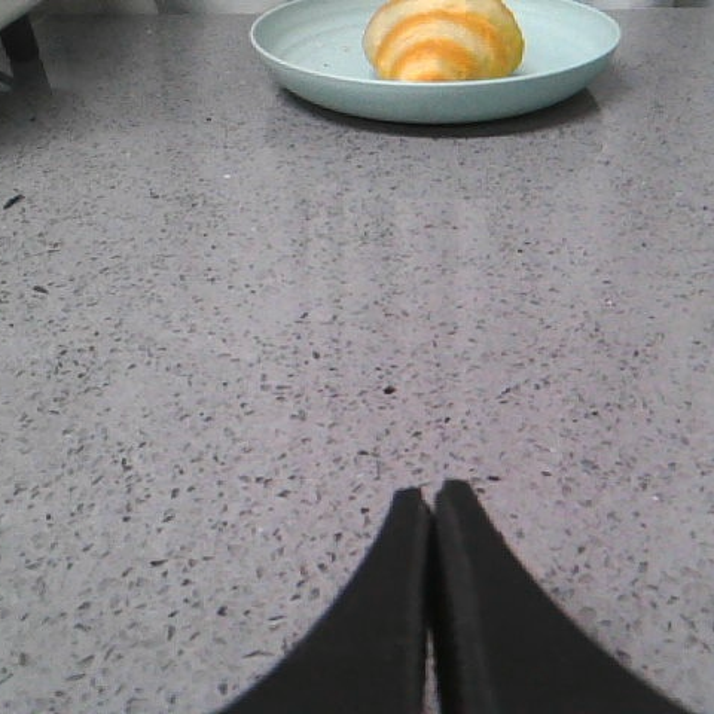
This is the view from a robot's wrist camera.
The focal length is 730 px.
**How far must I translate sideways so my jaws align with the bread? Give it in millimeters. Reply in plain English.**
Close to 5 millimetres left.

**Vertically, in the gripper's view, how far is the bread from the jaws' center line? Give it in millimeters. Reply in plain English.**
Approximately 82 millimetres up.

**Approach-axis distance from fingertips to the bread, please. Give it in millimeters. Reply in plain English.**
Roughly 279 millimetres ahead of the tips.

